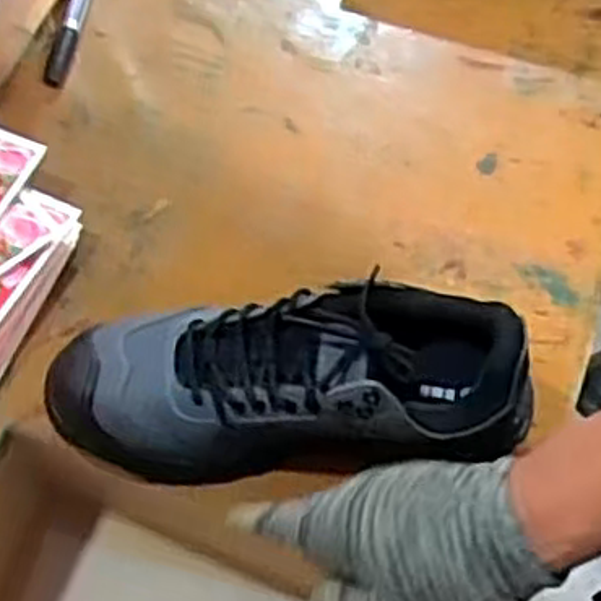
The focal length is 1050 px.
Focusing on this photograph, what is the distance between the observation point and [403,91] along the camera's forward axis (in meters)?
0.862

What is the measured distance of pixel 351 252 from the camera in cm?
78.1

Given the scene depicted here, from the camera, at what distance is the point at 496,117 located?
2.764 ft

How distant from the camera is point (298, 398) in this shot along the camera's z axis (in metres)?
0.604

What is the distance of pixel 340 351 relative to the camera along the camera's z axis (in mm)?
624

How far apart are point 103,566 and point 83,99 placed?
1.350 feet

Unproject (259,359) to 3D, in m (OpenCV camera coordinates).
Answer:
(-0.025, 0.036, 0.635)

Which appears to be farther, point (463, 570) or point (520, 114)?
point (520, 114)

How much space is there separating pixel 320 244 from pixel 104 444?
234 millimetres

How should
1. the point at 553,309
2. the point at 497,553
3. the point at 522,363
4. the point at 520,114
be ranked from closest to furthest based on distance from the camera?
1. the point at 497,553
2. the point at 522,363
3. the point at 553,309
4. the point at 520,114

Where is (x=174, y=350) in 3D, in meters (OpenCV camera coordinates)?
(-0.077, 0.030, 0.639)

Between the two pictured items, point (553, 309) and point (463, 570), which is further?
point (553, 309)

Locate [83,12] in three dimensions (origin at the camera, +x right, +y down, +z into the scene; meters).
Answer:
(-0.185, -0.246, 0.891)

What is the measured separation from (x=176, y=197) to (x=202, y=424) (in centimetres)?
23.1

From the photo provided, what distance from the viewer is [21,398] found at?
701 millimetres

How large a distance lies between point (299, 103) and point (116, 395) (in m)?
0.333

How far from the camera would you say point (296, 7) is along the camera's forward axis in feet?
3.010

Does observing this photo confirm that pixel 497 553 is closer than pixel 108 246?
Yes

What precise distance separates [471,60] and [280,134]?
172 mm

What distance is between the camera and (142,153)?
0.826 metres

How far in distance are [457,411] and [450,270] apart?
0.594ft

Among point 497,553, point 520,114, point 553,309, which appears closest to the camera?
point 497,553

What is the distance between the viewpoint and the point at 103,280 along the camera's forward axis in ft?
2.504
